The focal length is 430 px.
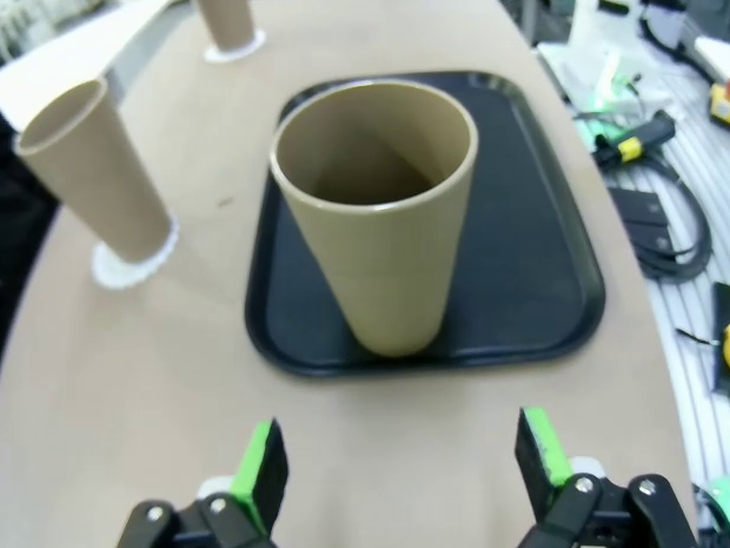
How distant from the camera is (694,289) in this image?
429 mm

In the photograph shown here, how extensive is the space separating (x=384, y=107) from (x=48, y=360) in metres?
0.360

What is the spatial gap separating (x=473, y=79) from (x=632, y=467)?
1.357 feet

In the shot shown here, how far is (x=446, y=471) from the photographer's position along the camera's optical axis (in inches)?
9.41

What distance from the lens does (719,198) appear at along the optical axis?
0.501 metres

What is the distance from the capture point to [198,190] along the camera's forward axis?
40.2cm

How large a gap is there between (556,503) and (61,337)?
1.340 ft

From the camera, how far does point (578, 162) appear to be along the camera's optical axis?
0.361 metres

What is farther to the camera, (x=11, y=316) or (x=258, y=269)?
(x=11, y=316)

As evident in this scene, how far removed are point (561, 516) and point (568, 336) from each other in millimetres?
218

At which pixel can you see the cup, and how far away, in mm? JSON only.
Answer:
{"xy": [376, 212], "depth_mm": 144}

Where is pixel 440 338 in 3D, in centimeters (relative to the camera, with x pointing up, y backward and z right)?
(-4.4, -28.5, 5.2)

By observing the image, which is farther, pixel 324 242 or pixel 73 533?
pixel 73 533

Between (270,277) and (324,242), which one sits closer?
(324,242)

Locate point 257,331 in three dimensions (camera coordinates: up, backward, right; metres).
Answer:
(-0.041, -0.295, -0.076)

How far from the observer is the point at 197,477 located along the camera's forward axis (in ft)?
0.824

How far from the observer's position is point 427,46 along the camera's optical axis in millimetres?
505

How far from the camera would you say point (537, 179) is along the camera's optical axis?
0.355m
